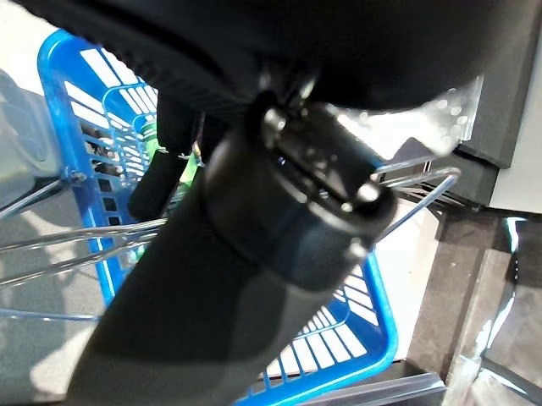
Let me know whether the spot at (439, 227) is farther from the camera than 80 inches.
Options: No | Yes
No
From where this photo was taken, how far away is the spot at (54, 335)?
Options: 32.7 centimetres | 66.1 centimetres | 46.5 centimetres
46.5 centimetres
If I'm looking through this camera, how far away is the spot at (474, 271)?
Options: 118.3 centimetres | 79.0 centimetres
79.0 centimetres
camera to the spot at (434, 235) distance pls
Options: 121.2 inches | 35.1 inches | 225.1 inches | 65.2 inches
35.1 inches
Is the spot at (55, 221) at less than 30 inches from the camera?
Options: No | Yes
Yes
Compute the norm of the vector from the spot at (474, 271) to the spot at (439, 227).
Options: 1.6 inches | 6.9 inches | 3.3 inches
6.9 inches
